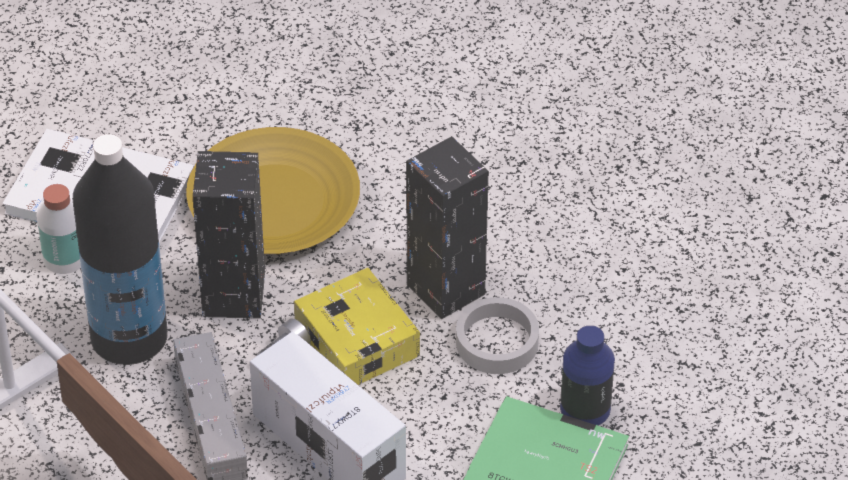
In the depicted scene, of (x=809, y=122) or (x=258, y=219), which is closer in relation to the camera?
(x=258, y=219)

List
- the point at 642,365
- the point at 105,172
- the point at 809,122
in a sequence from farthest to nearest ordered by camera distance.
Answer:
the point at 809,122, the point at 642,365, the point at 105,172

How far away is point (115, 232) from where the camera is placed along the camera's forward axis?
120.56 inches

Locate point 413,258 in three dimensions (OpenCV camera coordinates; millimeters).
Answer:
(-12, 21, 3257)

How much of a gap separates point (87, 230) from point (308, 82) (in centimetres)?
53.9

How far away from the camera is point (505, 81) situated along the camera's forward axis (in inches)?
139.06

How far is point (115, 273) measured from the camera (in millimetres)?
3111

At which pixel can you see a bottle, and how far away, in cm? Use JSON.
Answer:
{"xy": [58, 230], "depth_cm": 326.2}

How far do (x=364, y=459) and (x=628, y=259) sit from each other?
18.83 inches

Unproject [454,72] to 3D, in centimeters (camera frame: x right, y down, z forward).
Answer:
(3.8, -20.7, 354.2)

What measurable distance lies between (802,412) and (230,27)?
2.970ft

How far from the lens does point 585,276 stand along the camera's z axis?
10.884 ft

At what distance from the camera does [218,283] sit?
3.23m

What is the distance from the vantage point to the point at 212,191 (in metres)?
3.13

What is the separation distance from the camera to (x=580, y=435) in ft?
10.30

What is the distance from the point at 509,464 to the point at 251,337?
34.8 centimetres

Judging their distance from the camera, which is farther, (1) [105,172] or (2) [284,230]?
(2) [284,230]

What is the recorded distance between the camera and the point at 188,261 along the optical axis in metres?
3.33
